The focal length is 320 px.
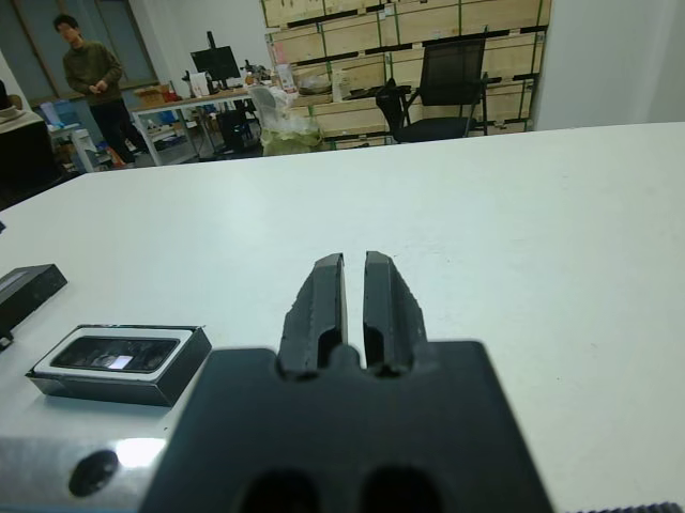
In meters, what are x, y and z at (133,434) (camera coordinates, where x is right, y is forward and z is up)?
(-0.126, 0.180, -0.092)

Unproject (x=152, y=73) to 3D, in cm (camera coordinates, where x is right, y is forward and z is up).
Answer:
(-295.3, 459.8, 295.4)

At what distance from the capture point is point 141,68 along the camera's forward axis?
4.473 meters

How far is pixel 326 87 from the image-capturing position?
2.749 metres

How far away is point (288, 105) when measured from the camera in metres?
2.568

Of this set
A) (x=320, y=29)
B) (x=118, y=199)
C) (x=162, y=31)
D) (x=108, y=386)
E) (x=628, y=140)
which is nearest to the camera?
(x=108, y=386)

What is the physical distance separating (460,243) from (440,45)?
2393 mm

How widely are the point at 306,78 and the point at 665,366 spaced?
3.189 m

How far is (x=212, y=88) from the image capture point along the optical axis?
3.362 metres

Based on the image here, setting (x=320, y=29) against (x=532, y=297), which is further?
(x=320, y=29)

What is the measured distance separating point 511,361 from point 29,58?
538.7 cm

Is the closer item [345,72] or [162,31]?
[345,72]

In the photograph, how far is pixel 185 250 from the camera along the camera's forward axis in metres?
0.369

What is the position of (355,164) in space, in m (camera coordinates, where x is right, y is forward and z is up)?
(0.003, 0.555, 0.193)

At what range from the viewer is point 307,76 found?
2.754 m

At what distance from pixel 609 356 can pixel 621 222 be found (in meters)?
0.177

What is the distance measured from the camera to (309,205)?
1.406ft

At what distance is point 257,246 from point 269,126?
8.160 feet

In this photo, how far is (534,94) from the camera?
7.425 feet

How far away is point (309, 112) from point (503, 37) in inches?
57.57

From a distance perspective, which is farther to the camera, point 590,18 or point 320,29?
point 320,29

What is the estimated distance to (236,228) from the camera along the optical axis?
40.1 centimetres

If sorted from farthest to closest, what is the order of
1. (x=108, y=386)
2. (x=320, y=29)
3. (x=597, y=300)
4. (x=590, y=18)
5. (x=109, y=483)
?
1. (x=320, y=29)
2. (x=590, y=18)
3. (x=597, y=300)
4. (x=108, y=386)
5. (x=109, y=483)
